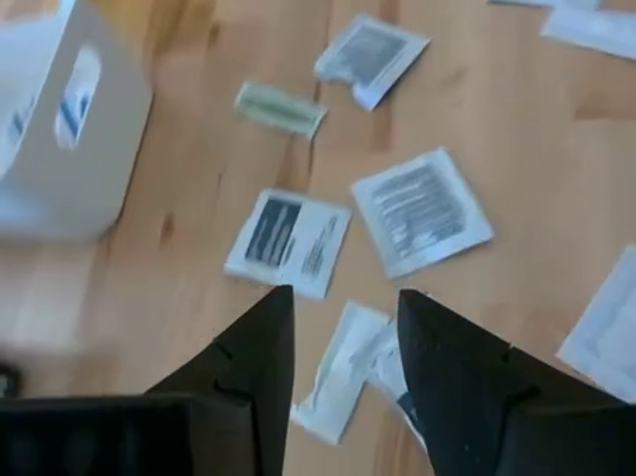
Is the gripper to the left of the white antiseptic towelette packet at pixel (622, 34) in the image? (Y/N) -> Y
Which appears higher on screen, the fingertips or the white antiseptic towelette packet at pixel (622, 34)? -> the white antiseptic towelette packet at pixel (622, 34)
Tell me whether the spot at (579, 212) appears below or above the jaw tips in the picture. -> above
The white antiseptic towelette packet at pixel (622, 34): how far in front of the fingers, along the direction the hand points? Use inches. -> 5.9
